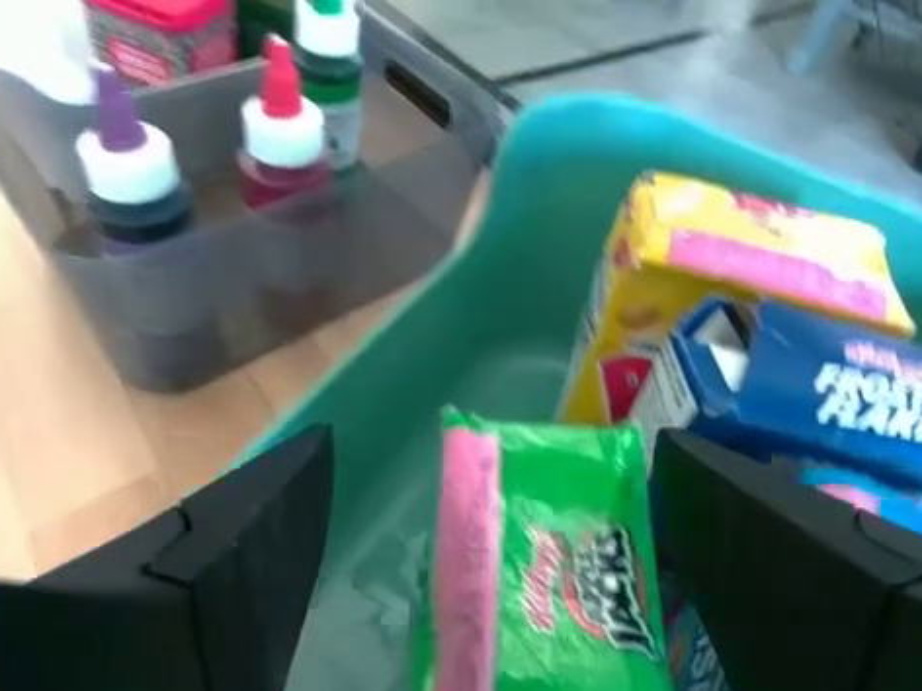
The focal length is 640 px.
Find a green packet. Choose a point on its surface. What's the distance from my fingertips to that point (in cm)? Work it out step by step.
Where the fingertips would meet: at (501, 455), depth ~ 10.9 cm
Green packet: at (536, 617), depth ~ 9.4 cm
Ahead = object depth - fingertip depth = 9.4 - 10.9 = -1.5 cm
Right of the fingertips ~ 0.4 cm
Down from the fingertips ~ 2.2 cm
Distance = sqrt(ahead**2 + right**2 + down**2) = sqrt((-1.5)**2 + 0.4**2 + 2.2**2) = 2.7 cm
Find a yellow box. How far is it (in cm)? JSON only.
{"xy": [706, 241], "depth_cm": 16.4}
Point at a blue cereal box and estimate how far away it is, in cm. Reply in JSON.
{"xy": [788, 383], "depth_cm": 12.7}
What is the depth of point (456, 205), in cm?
29.9
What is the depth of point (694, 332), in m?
0.14
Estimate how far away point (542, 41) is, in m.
2.54
